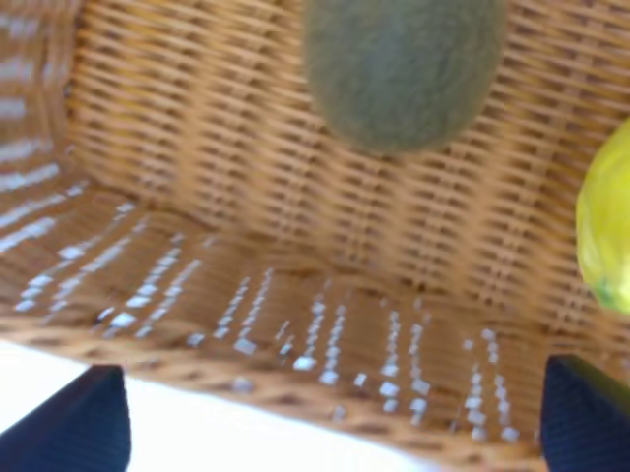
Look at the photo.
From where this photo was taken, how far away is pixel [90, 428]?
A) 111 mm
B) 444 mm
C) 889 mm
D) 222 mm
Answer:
A) 111 mm
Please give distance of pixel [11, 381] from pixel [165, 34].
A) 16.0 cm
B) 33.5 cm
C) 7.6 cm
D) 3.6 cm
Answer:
A) 16.0 cm
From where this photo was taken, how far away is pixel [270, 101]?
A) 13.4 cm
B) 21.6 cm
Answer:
B) 21.6 cm
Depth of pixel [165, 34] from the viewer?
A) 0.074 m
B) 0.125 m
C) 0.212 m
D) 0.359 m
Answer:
C) 0.212 m
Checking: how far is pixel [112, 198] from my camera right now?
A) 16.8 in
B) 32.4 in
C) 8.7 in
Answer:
C) 8.7 in
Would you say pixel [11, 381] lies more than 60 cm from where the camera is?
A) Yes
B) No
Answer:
B) No
